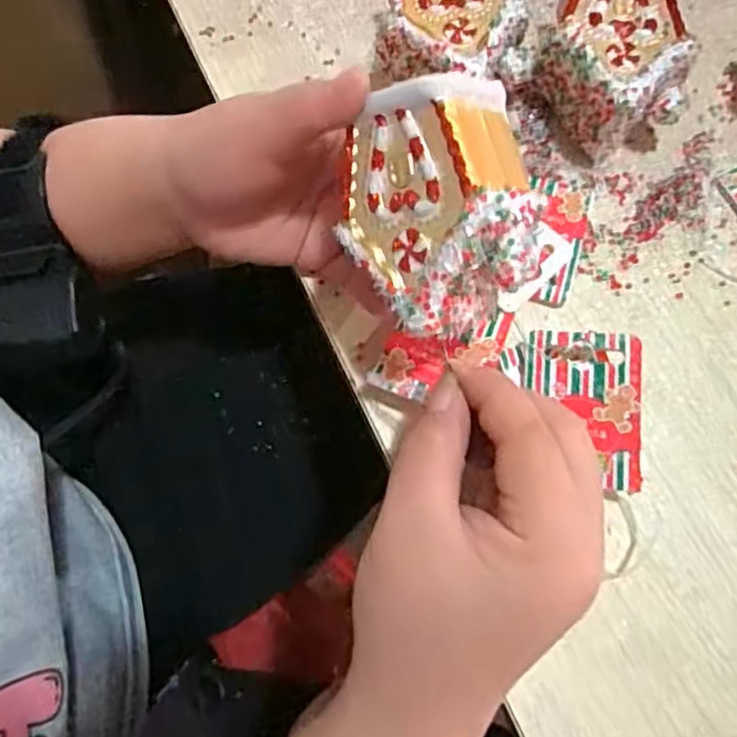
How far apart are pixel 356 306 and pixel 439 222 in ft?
0.28

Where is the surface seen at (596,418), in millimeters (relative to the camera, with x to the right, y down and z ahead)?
(88, 17, 266)

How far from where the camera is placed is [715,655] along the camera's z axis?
26.3 centimetres

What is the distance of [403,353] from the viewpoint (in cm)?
27.4

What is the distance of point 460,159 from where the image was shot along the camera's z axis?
0.657 ft

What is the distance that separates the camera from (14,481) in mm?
262

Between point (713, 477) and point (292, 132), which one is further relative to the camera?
point (713, 477)

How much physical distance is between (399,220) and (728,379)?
6.50 inches

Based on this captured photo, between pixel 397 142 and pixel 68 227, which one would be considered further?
pixel 68 227

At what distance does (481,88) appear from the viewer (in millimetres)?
208

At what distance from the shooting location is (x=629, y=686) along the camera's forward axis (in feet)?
0.85

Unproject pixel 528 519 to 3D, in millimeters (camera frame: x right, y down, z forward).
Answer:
(47, 42, 205)

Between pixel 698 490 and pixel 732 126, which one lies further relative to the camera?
pixel 732 126

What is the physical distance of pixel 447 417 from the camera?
0.22m

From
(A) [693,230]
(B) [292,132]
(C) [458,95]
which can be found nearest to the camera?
(C) [458,95]

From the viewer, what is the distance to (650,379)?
28.7 cm

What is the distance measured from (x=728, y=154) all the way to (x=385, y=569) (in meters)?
0.26

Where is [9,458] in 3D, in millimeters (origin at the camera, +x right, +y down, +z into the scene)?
(-136, 31, 266)

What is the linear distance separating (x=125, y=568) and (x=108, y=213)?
178mm

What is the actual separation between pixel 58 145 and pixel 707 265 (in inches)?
11.34

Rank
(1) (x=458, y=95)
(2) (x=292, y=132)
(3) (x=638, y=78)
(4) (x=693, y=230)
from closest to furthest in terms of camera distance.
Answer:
(1) (x=458, y=95) → (2) (x=292, y=132) → (3) (x=638, y=78) → (4) (x=693, y=230)

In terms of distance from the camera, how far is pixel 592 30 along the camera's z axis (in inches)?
10.94

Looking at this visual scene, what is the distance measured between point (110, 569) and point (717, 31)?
41.2cm
